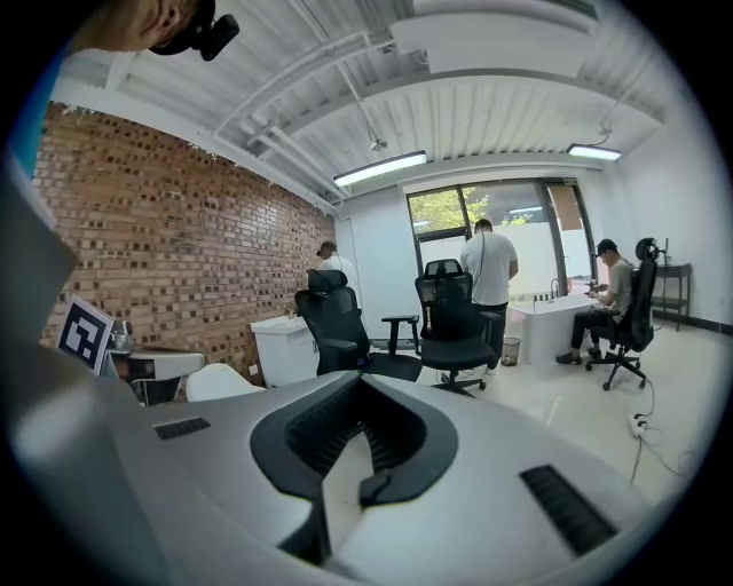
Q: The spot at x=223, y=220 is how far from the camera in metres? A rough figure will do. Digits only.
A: 1.3
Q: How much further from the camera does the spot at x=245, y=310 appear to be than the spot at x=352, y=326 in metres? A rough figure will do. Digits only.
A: 0.2
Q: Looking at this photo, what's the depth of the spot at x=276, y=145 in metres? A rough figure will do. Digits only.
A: 1.4
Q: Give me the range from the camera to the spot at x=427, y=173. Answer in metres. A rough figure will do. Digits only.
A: 2.4
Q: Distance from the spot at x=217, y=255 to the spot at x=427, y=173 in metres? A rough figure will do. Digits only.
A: 3.1
